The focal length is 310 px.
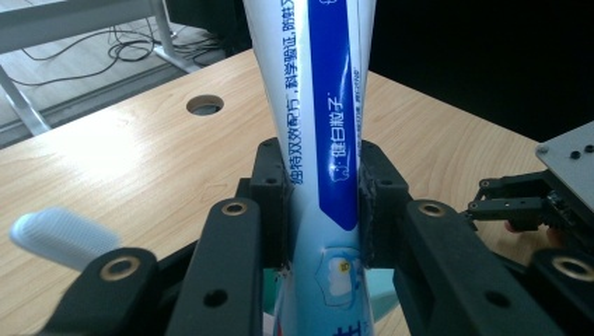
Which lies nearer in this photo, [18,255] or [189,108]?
[18,255]

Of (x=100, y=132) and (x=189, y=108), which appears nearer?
(x=100, y=132)

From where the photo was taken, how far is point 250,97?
427mm

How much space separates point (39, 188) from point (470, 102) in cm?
72.8

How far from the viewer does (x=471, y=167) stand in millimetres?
353

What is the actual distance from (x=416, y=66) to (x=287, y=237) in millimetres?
687

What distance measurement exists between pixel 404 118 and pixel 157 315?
0.404 meters

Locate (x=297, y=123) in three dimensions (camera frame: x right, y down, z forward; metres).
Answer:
(0.000, -0.013, 0.087)

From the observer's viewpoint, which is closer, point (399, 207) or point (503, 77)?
point (399, 207)

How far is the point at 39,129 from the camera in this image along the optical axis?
1179 millimetres

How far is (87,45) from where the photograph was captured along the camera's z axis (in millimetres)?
1674

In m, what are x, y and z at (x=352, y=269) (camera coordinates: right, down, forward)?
(0.015, 0.028, 0.085)

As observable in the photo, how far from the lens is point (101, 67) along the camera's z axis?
153.1 centimetres

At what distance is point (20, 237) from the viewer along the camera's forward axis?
0.092 meters

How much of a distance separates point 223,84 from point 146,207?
0.229 meters

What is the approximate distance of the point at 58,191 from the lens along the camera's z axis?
29.6cm

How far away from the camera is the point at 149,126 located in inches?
14.63

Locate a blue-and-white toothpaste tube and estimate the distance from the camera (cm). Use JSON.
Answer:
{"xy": [329, 140], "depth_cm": 8.7}
